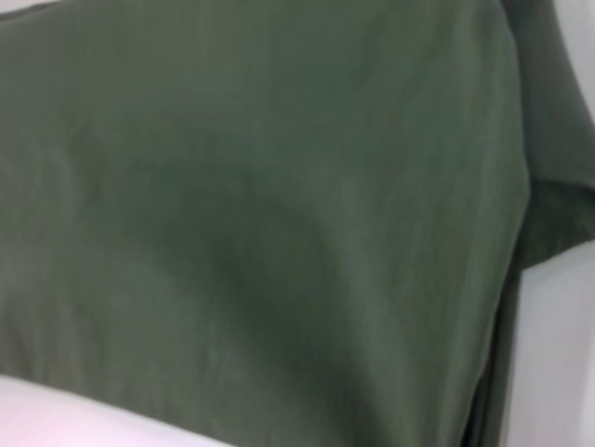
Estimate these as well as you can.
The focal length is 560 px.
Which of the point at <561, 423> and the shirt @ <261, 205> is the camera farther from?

the shirt @ <261, 205>

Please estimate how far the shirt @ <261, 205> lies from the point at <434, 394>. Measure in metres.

roughly 0.114 metres

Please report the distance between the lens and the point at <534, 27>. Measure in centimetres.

roughly 22.5 centimetres

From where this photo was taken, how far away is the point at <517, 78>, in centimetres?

roughly 22.2 centimetres

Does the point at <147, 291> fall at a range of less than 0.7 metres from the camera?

yes

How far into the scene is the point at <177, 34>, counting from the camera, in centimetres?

roughly 32.1 centimetres

